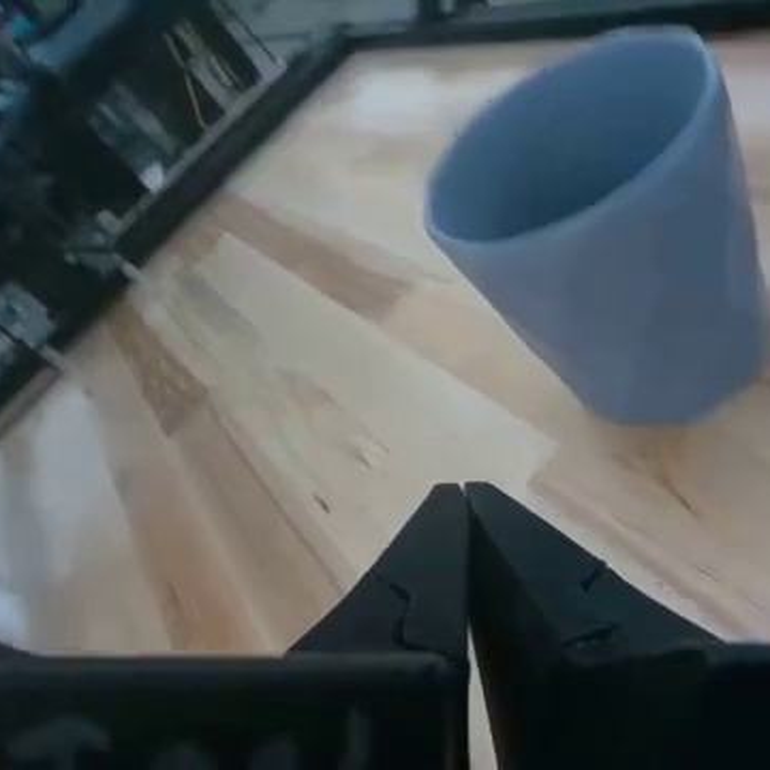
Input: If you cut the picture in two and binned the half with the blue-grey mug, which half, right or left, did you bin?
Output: right
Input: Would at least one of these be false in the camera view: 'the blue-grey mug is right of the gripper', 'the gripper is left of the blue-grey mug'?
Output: no
